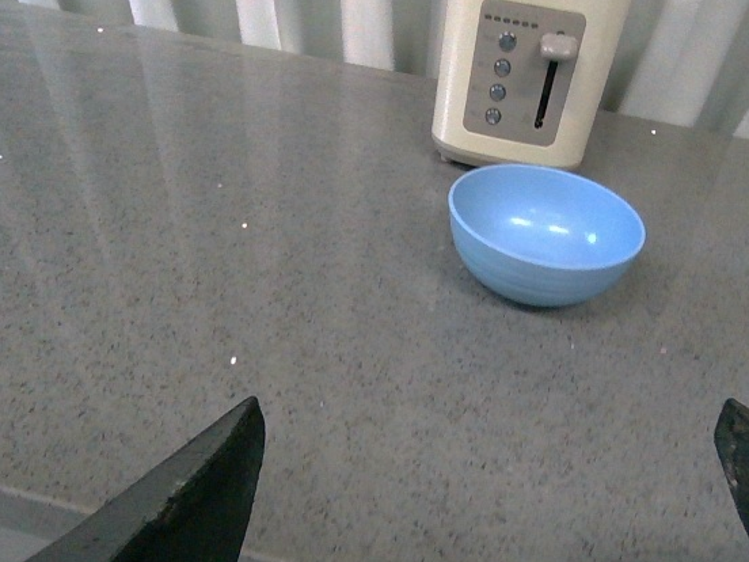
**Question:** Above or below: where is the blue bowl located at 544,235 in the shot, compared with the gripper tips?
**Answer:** above

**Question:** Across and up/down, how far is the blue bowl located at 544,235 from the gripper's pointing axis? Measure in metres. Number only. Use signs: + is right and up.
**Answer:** 0.08, -0.10

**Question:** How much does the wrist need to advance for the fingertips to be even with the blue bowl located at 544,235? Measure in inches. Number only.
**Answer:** 13

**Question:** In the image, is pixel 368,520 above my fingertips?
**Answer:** no

